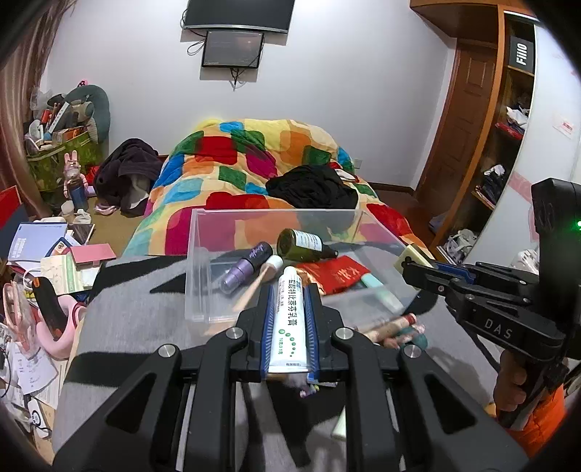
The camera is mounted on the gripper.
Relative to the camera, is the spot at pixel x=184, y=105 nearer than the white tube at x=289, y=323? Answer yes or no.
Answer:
no
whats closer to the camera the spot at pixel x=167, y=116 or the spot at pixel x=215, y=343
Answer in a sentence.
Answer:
The spot at pixel x=215, y=343 is in front.
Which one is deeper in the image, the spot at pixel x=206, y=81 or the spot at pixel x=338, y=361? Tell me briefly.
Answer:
the spot at pixel x=206, y=81
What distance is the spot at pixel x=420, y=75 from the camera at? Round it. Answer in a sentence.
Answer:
Its depth is about 1.5 metres.
